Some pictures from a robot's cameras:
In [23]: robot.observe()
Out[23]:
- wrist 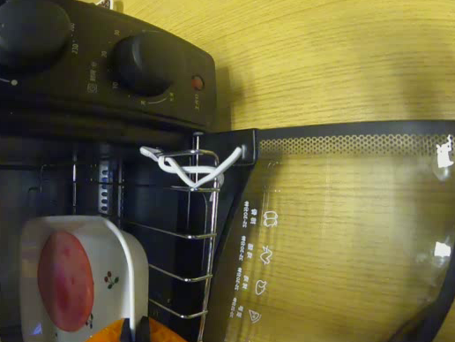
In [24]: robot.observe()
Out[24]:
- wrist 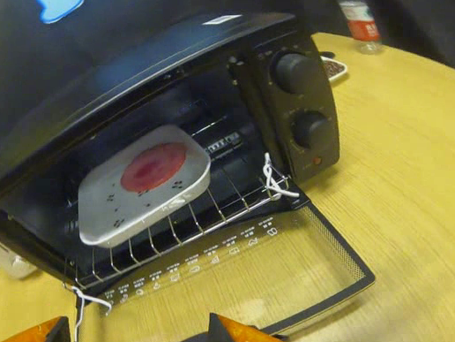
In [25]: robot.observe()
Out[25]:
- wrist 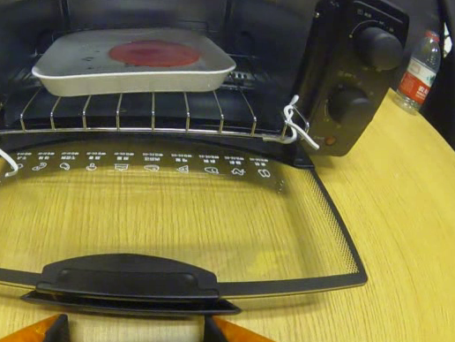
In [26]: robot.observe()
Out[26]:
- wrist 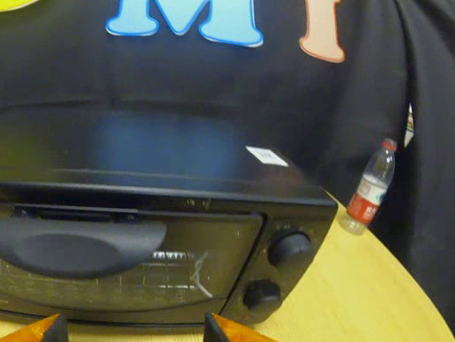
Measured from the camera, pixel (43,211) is 0.13 m away.
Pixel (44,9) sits 0.42 m from the camera.
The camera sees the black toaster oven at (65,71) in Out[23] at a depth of 0.09 m.
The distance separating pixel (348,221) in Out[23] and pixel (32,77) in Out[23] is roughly 0.16 m.
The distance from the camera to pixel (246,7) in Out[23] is 0.19 m.
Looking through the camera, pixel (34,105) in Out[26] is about 0.50 m away.
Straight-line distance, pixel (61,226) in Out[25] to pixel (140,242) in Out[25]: 0.05 m.
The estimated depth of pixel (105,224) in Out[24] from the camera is 0.26 m.
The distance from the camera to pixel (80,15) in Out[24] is 0.45 m.
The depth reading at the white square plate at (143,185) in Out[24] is 0.29 m.
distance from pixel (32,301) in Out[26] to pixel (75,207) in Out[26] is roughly 0.12 m
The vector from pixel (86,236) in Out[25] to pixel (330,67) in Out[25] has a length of 0.21 m.
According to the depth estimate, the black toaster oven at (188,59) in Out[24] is 0.17 m from the camera.
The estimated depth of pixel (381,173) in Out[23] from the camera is 0.13 m.
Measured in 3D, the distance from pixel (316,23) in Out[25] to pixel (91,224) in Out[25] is 0.21 m.
